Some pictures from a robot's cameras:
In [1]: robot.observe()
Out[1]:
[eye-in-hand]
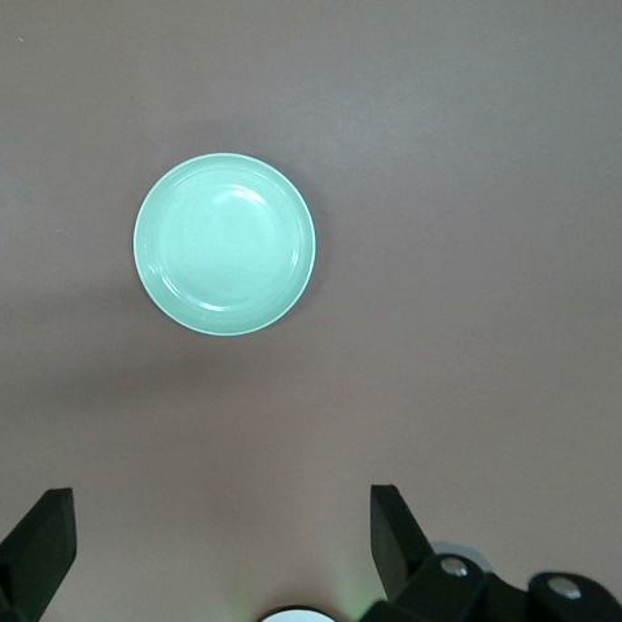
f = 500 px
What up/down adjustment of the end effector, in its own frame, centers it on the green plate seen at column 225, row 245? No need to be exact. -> 0.09 metres up
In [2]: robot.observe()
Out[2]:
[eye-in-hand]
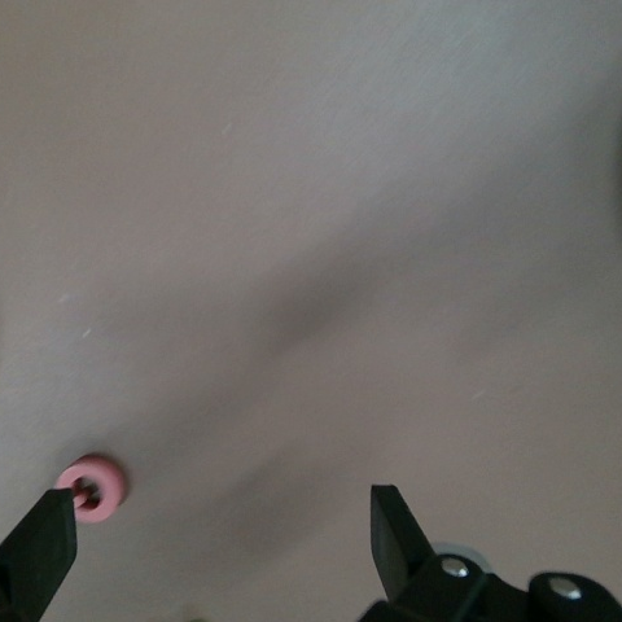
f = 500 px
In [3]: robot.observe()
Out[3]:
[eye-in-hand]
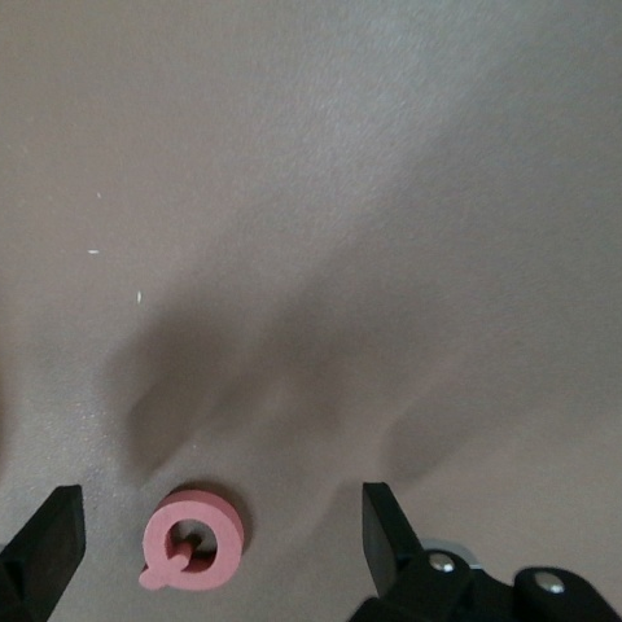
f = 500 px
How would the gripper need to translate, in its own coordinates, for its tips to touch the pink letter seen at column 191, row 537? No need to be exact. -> 0.01 metres left, 0.02 metres down and 0.01 metres forward
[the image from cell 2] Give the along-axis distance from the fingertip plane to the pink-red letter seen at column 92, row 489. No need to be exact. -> 0.10 metres
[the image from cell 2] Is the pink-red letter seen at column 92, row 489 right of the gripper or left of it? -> left
